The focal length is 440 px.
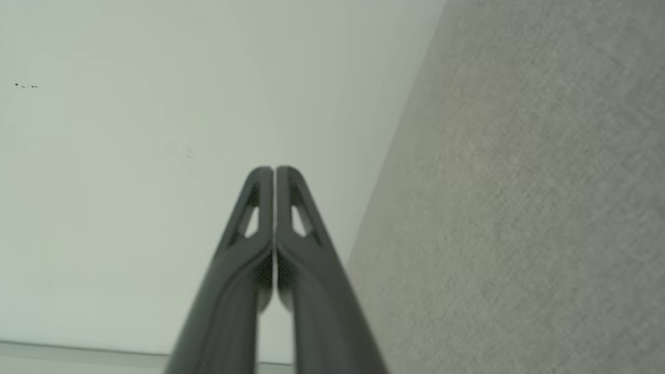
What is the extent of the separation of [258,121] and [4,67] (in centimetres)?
37.9

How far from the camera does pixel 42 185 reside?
0.660 m

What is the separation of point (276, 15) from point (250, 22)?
0.120ft

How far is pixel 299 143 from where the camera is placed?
0.696 m

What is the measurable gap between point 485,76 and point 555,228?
4.56 inches

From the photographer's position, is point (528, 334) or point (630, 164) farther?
point (528, 334)

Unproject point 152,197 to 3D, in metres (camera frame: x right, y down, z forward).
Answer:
(-0.306, 0.019, 0.717)

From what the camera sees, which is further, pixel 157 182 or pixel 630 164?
pixel 157 182

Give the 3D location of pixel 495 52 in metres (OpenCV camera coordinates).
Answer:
(0.100, -0.084, 0.282)

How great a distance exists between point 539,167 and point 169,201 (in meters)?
0.628

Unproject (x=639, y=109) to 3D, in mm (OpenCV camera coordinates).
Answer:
(116, -30, 180)

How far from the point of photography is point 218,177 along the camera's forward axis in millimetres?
722

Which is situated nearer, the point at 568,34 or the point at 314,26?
the point at 568,34

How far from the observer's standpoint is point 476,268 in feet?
0.899

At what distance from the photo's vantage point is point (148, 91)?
61.7cm

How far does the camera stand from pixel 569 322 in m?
0.205

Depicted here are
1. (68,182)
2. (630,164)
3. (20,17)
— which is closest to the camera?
(630,164)

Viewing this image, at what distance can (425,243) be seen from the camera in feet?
1.140

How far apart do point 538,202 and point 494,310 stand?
0.066 metres

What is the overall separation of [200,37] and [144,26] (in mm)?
78

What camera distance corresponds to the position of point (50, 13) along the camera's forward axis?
531 mm

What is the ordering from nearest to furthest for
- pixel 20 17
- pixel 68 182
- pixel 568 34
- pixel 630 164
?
pixel 630 164 < pixel 568 34 < pixel 20 17 < pixel 68 182

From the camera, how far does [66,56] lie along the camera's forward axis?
22.40 inches
